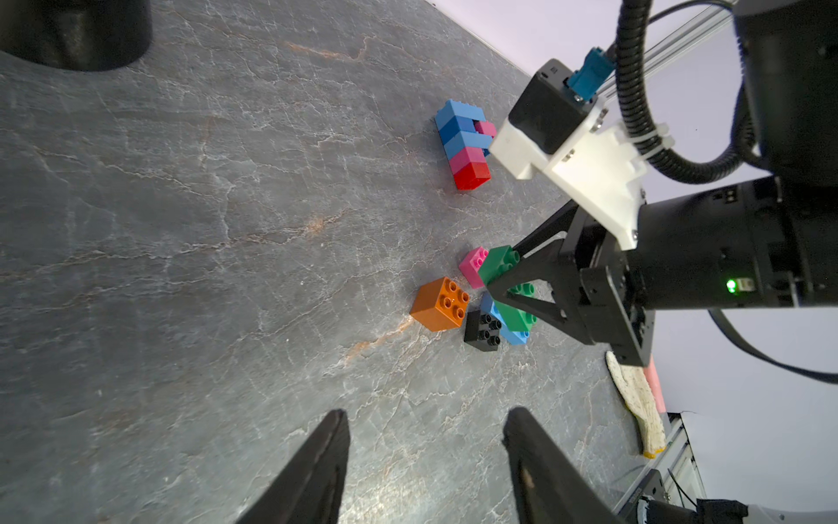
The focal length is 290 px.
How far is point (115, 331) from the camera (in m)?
0.159
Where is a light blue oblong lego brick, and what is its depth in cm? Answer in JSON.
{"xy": [467, 139], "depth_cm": 35.7}
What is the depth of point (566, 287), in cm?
15.2
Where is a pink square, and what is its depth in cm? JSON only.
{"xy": [469, 266], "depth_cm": 32.5}
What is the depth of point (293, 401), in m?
0.201
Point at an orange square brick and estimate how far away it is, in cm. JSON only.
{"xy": [440, 302], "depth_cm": 25.6}
